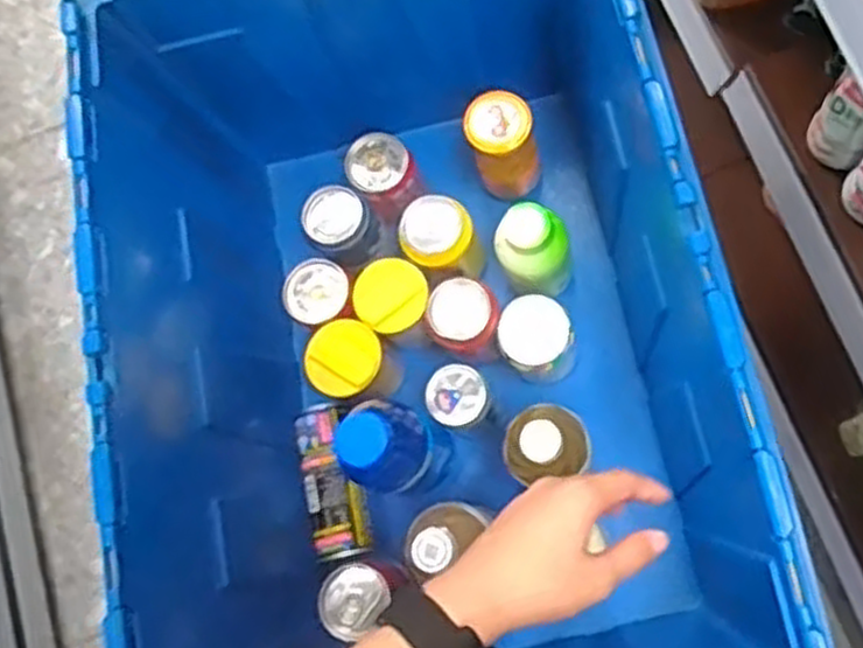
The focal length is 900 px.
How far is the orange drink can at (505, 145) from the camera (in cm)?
84.2
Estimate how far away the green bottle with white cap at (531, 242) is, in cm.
81.2
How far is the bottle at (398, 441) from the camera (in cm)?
72.9
